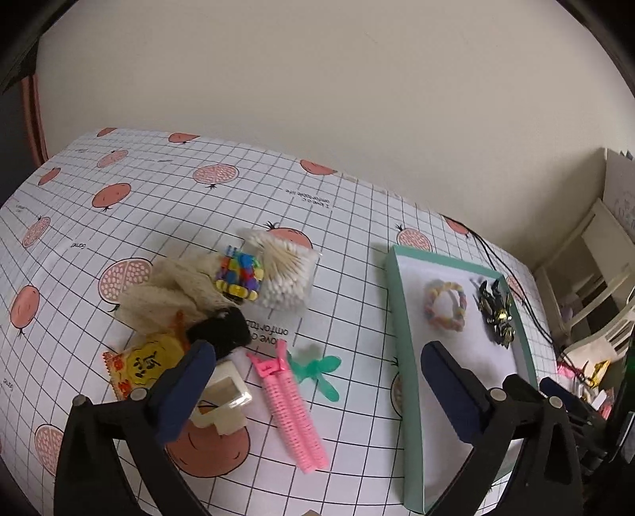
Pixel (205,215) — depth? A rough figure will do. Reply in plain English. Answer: Roughly 28 cm from the viewpoint.
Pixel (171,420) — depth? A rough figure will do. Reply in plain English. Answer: Roughly 6 cm from the viewpoint.
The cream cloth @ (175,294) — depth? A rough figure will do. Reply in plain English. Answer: Roughly 17 cm from the viewpoint.
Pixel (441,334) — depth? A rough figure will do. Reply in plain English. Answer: Roughly 25 cm from the viewpoint.
